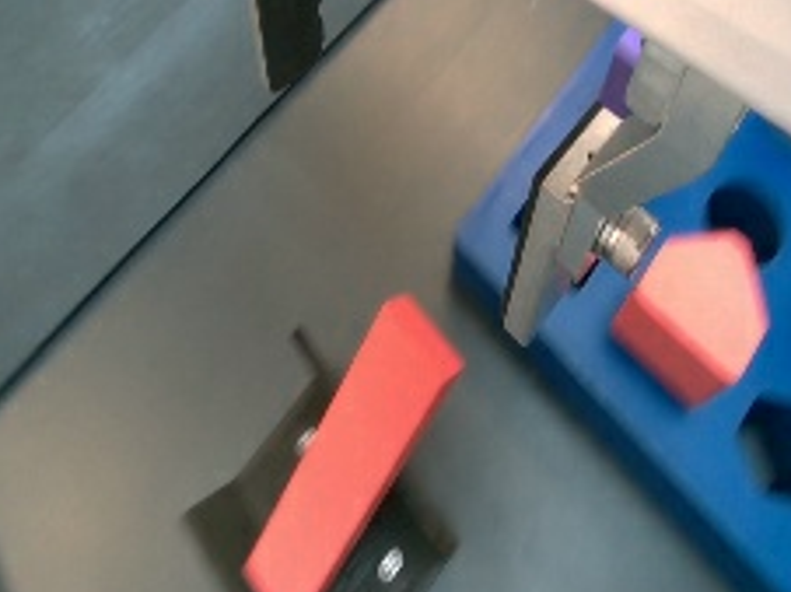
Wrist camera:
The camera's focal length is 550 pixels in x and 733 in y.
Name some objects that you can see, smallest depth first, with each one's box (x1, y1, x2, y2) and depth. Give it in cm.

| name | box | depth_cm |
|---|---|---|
| red pentagonal block | [612, 231, 770, 406] | 25.5 |
| purple block | [602, 28, 640, 119] | 32.3 |

